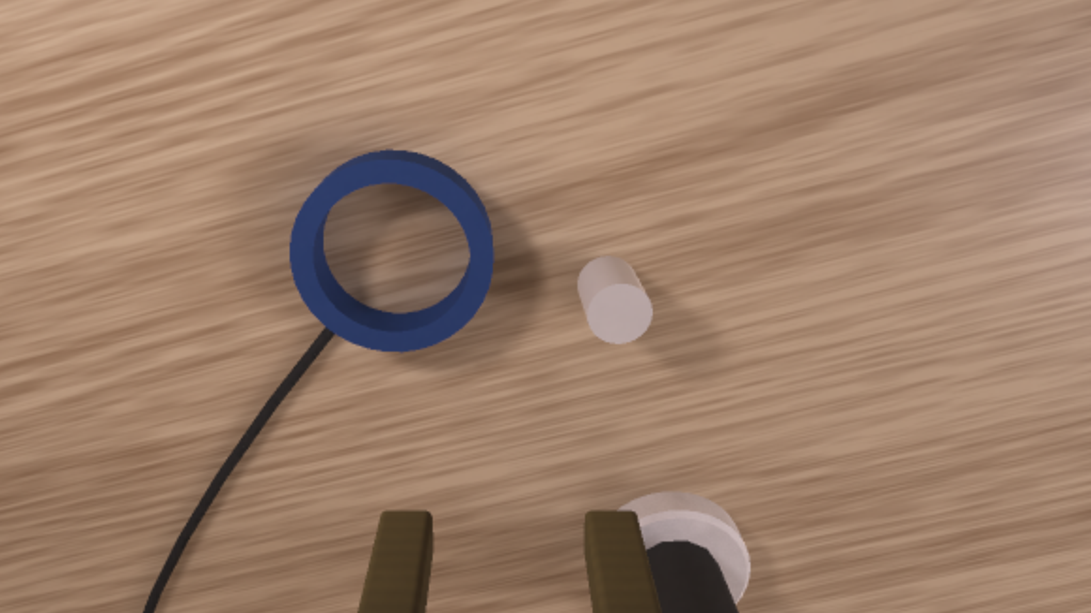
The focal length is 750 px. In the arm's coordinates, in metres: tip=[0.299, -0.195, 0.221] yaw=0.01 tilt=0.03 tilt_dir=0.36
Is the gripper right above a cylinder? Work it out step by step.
Cylinder: at (614, 299)
Where the gripper would land: (491, 157)
Offset right in the picture: about 0.056 m
Offset up in the picture: about -0.061 m
Picture right, in the arm's axes = (cos(yaw), sin(yaw)) = (cos(0.01), sin(0.01)) = (1.000, 0.010)
Picture up, in the arm's axes = (-sin(yaw), cos(yaw)) = (-0.010, 1.000)
Move = offset right * picture right + offset up * picture up = 0.056 * (1.000, 0.010) + (-0.061) * (-0.010, 1.000) = (0.057, -0.060) m
Target = tip + move = (0.299, -0.195) + (0.057, -0.060) = (0.356, -0.255) m
Length of the move = sqrt(0.057^2 + (-0.060)^2) = 0.083 m
Lined up (within 0.02 m)? 0.083 >= 0.02, so no
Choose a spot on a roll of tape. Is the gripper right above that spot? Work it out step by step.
Roll of tape: at (360, 314)
Where the gripper would land: (491, 157)
Offset right in the picture: about -0.068 m
Offset up in the picture: about -0.077 m
Picture right, in the arm's axes = (cos(yaw), sin(yaw)) = (cos(0.01), sin(0.01)) = (1.000, 0.010)
Picture up, in the arm's axes = (-sin(yaw), cos(yaw)) = (-0.010, 1.000)
Move = offset right * picture right + offset up * picture up = -0.068 * (1.000, 0.010) + (-0.077) * (-0.010, 1.000) = (-0.067, -0.078) m
Target = tip + move = (0.299, -0.195) + (-0.067, -0.078) = (0.232, -0.273) m
Length of the move = sqrt((-0.067)^2 + (-0.078)^2) = 0.103 m
Lined up (within 0.02 m)? 0.103 >= 0.02, so no
